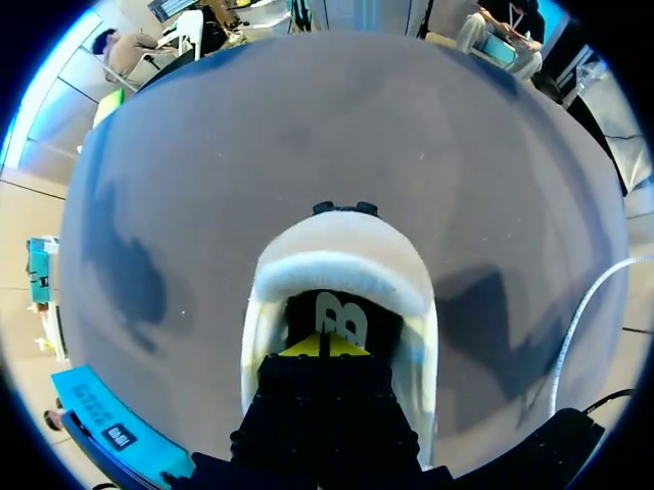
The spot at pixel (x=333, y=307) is 5.3 cm above the table.
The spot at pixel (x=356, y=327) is 5.2 cm above the table.
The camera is 16.4 cm above the table.
